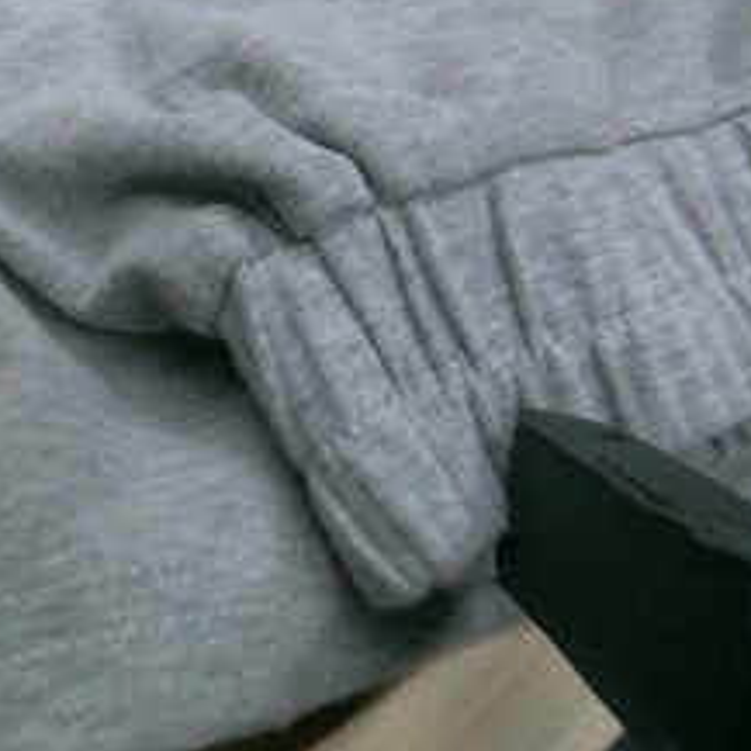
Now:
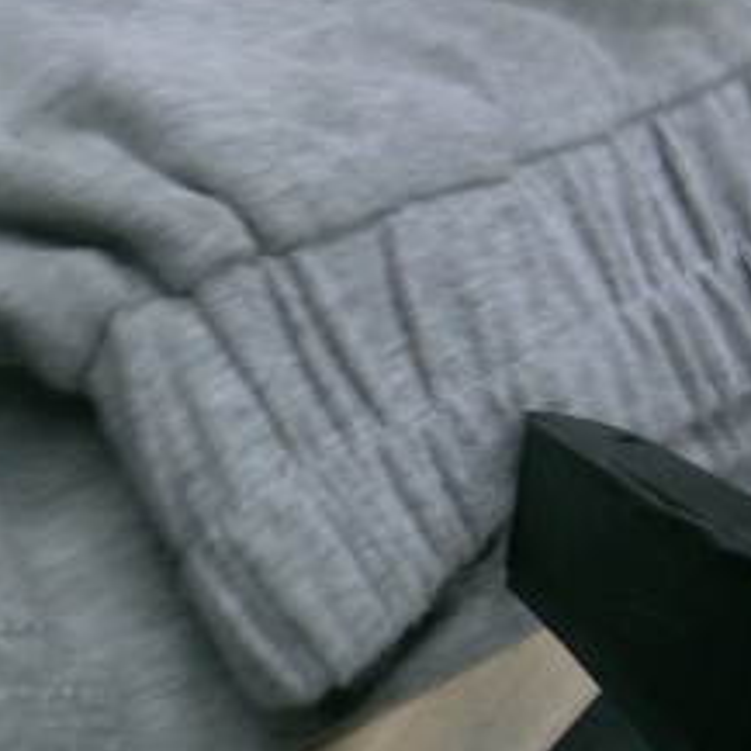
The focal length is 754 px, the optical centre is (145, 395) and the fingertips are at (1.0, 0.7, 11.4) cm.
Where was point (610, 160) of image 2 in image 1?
[701, 151]
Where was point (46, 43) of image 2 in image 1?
[189, 20]
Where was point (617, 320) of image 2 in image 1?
[724, 288]
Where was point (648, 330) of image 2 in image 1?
out of view
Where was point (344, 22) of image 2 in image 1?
[466, 7]
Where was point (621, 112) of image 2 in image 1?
[708, 111]
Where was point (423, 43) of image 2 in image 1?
[542, 20]
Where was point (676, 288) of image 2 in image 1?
out of view
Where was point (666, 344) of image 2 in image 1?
out of view
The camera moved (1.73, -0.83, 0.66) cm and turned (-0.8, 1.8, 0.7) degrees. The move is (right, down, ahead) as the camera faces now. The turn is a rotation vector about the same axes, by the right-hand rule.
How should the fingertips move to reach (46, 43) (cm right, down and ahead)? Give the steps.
Same point in image 1: (189, 20)
Lens distortion: small
Without the rotation = (189, 20) rotated by (0.8, -1.8, -0.7) degrees = (161, 7)
Shift in x = 161 - 46 = 115 px
Pixels from centre = 161 - 145 = 16 px
Depth = (focal length · move right - pixels from centre · move ahead) / shift = (754 · 1.73 - 16 · 0.66) / 115 = (1304.42 - 10.56) / 115 = 1293.86 / 115 = 11.3 cm
Right of the camera = (x - centre x) · depth / focal length = (46 - 145) · 11.3 / 754 = -1.5 cm
Down from the camera = (y - centre y) · depth / focal length = (43 - 395) · 11.3 / 754 = -5.3 cm
From the fingertips = (right, down, depth) - fingertips = (-1.5, -5.3, 11.3) - (1.0, 0.7, 11.4) = (-2.5, -6.0, -0.1) cm
Would the fingertips close on that exact spot? no
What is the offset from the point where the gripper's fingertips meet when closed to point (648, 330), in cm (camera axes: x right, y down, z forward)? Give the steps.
Same point in image 1: out of view, so can't triangulate
Estimated depth ≈ 10.2 cm
Right of the camera = (x - centre x) · depth / focal length = (648 - 145) · 10.2 / 754 = 6.8 cm
Down from the camera = (y - centre y) · depth / focal length = (330 - 395) · 10.2 / 754 = -0.9 cm
From the fingertips = (right, down, depth) - fingertips = (6.8, -0.9, 10.2) - (1.0, 0.7, 11.4) = (5.8, -1.6, -1.2) cm
Would the fingertips close on that exact spot? no
